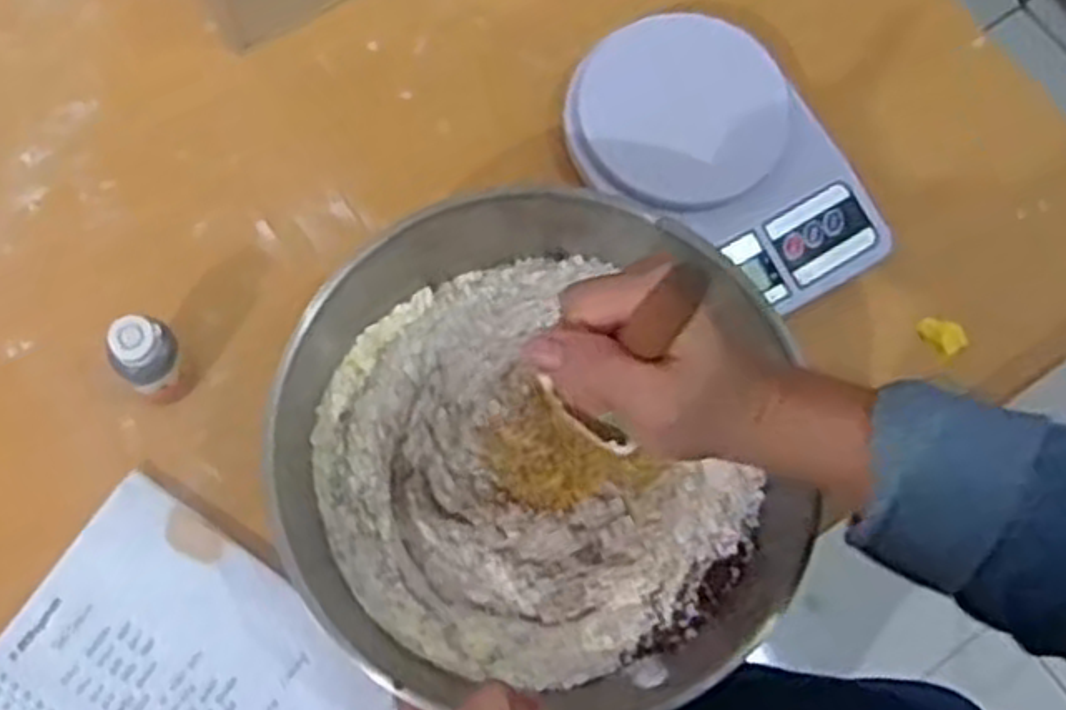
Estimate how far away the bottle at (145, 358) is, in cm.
61.3
